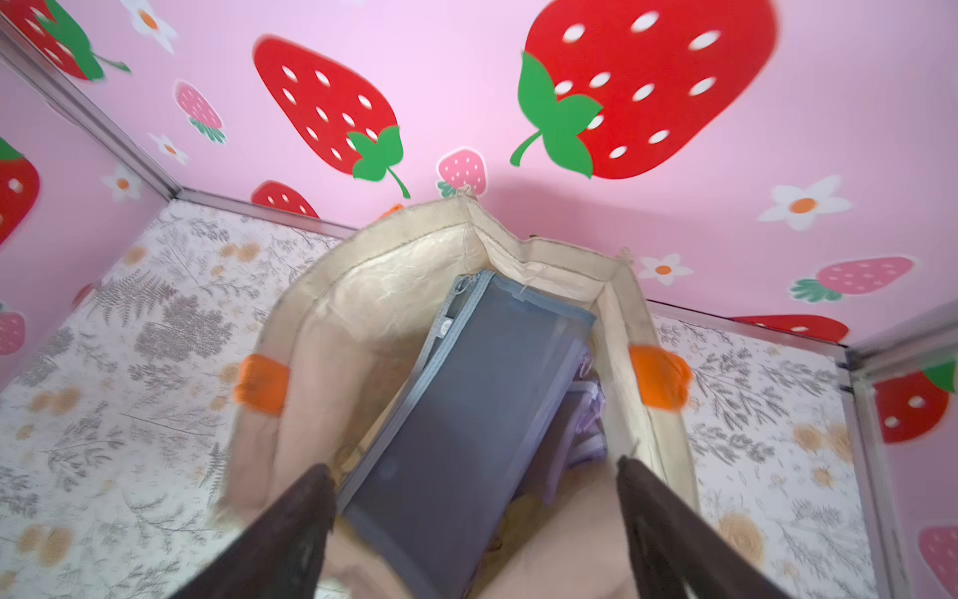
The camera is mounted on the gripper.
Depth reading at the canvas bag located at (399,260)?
31.3 centimeters
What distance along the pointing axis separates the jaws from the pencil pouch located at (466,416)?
15.7 centimeters
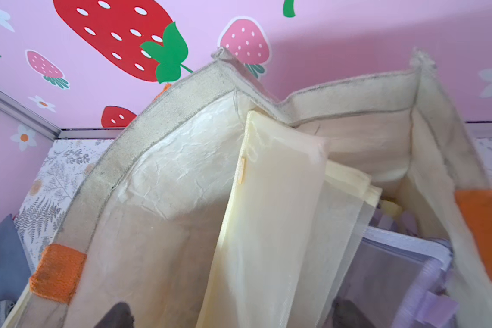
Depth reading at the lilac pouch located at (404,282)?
21.0 centimeters
